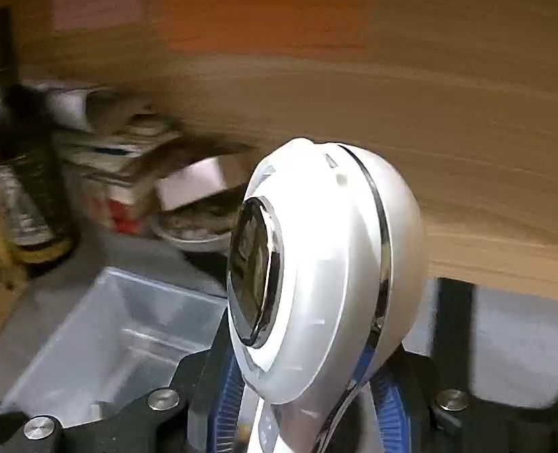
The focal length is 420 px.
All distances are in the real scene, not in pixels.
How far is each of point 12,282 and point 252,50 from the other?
0.37 meters

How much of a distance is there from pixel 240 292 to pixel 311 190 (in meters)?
0.03

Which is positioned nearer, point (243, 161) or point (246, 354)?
point (246, 354)

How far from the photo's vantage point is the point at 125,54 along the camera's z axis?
0.43 m

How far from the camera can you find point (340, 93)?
0.39 meters

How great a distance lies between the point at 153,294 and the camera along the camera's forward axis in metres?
0.30

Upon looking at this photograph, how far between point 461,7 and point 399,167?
0.17 meters

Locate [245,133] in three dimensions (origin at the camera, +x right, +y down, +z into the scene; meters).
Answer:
(-0.037, -0.101, 0.444)

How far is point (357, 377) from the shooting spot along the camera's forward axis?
83 millimetres

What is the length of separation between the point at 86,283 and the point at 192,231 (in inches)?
4.99

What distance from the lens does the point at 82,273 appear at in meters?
0.40

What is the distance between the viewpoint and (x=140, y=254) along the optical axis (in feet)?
1.34

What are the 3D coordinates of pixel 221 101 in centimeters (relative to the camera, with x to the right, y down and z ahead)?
(-6.3, -13.4, 43.3)

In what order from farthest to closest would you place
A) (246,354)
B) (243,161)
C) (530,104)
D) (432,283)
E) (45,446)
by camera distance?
(243,161)
(432,283)
(530,104)
(246,354)
(45,446)

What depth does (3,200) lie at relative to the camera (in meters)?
0.33

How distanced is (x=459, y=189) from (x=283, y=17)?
246mm

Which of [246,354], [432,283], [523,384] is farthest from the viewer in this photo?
[432,283]

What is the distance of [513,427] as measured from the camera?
0.220 feet

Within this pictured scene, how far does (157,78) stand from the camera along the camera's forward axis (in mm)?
440

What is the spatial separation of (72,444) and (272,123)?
0.39 metres

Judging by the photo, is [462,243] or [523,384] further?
[462,243]

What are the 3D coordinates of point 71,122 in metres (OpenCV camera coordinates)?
(-0.200, -0.098, 0.357)

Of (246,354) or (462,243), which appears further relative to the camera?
(462,243)
